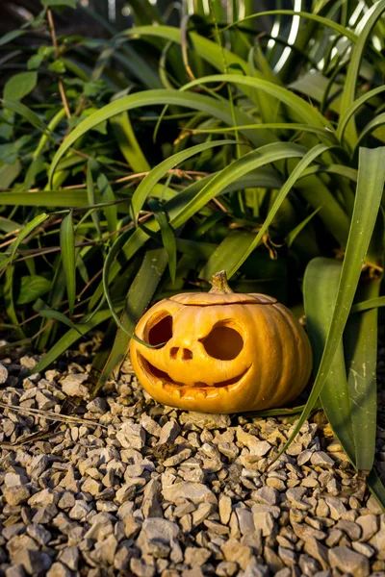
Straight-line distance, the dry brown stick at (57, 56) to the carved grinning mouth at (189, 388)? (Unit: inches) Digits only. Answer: 19.1
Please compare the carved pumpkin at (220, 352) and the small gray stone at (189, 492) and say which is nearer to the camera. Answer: small gray stone
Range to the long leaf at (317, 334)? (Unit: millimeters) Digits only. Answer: 851
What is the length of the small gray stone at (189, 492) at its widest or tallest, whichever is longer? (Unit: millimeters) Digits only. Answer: 41
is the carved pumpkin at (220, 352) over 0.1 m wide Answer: yes
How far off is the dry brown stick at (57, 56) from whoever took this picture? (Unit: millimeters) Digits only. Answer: 1106
